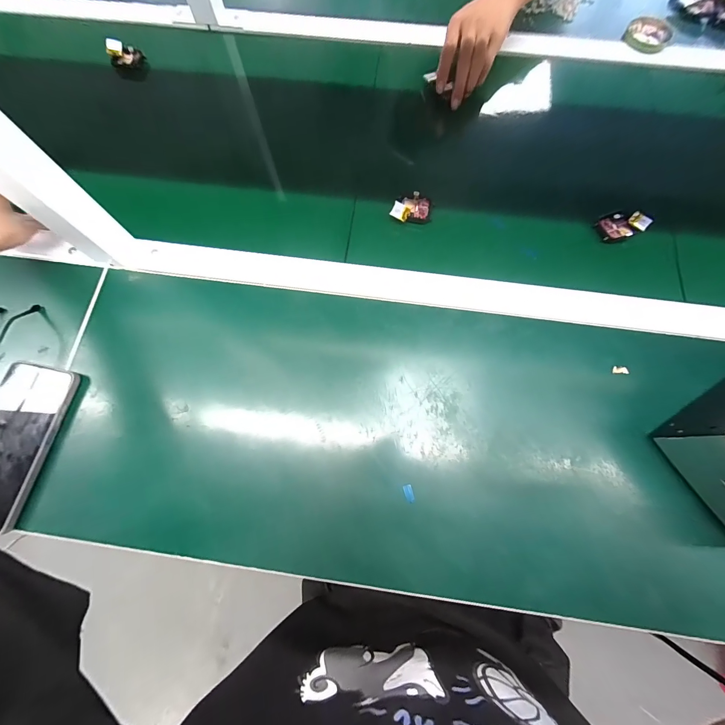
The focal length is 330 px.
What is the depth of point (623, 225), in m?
0.407
